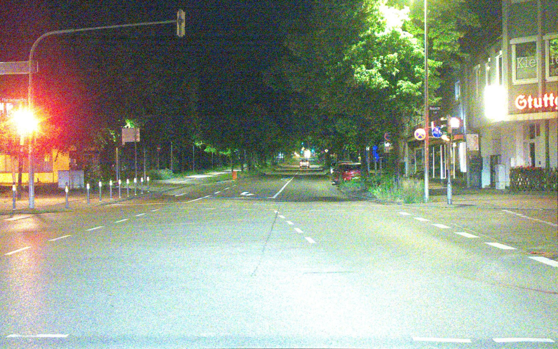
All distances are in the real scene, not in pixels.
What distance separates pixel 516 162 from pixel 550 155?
18.4 feet

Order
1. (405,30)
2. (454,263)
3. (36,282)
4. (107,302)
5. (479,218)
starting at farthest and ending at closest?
(405,30) → (479,218) → (454,263) → (36,282) → (107,302)

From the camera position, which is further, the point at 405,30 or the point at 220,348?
the point at 405,30

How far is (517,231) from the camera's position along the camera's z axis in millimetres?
22409

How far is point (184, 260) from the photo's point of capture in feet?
50.3

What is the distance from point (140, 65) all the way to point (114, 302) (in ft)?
166

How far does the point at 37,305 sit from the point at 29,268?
3.52 metres

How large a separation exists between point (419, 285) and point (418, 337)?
3.62 m

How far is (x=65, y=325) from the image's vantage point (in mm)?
9099

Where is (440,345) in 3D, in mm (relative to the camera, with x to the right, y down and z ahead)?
(1366, 1451, 8339)

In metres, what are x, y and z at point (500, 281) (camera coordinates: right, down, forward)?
(2.91, 1.43, 12.95)

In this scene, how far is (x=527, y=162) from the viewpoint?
152 ft

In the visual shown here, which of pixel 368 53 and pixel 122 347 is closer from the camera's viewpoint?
pixel 122 347

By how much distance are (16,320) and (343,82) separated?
3344 centimetres

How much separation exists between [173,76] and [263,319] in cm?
5886

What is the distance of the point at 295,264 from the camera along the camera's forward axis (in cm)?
1479

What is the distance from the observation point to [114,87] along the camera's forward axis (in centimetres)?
5901

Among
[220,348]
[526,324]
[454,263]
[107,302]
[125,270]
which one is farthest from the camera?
[454,263]

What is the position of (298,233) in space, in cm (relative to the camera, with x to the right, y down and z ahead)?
(47, 135, 2170)

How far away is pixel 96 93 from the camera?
58.5m

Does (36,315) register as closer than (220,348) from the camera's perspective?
No

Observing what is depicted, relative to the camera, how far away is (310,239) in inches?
779

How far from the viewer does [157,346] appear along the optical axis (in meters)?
8.07
